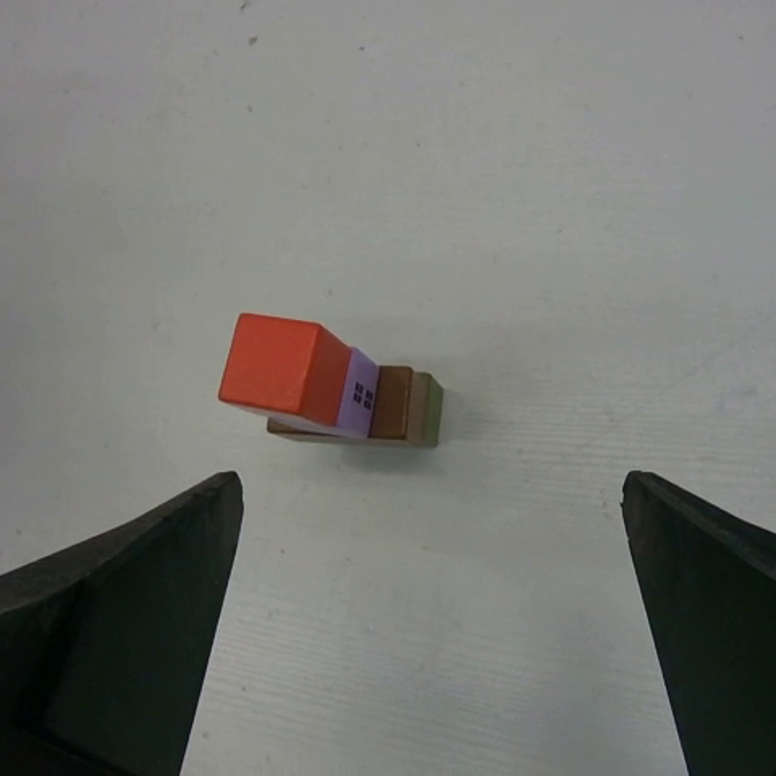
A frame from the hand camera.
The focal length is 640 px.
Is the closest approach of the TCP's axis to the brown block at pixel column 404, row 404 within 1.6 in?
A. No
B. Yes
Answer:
A. No
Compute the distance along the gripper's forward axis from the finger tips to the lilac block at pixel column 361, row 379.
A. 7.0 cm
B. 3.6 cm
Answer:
A. 7.0 cm
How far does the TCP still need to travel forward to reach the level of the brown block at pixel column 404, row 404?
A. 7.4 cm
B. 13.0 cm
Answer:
A. 7.4 cm
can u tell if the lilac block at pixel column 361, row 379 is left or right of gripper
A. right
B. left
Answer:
B. left
